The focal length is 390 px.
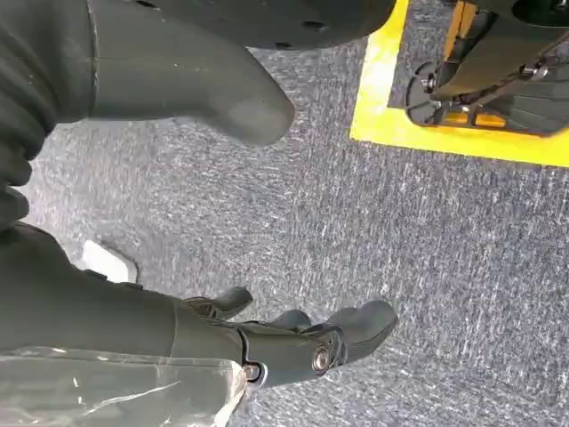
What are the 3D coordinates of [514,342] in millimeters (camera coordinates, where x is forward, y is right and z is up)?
(511, 312, -176)

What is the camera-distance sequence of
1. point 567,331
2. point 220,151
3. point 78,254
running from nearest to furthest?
point 567,331
point 220,151
point 78,254

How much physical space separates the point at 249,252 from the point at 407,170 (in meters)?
0.375

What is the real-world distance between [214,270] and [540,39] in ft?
2.492

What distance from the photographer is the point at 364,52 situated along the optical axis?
657mm

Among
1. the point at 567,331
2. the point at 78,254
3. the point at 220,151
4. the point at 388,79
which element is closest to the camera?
the point at 567,331

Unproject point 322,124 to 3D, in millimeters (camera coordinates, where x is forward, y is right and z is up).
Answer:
(712, 70, 163)

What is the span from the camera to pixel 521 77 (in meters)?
0.333

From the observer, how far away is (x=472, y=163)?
549 millimetres

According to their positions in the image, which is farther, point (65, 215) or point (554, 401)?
point (65, 215)

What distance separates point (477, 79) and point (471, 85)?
28 mm

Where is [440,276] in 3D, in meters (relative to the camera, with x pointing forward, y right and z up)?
(0.575, 0.236, -0.095)

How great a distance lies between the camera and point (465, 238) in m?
0.553

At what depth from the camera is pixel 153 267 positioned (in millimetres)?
1034

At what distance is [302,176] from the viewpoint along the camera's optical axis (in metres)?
0.738

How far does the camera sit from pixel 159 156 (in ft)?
3.387

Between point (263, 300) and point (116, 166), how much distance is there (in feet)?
2.227

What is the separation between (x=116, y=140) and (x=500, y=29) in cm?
113.7

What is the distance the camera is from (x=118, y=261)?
1.087 m

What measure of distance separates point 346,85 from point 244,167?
281 millimetres

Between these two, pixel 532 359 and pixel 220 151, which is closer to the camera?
pixel 532 359

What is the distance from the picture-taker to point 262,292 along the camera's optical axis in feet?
2.599

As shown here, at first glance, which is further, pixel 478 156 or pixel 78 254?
pixel 78 254
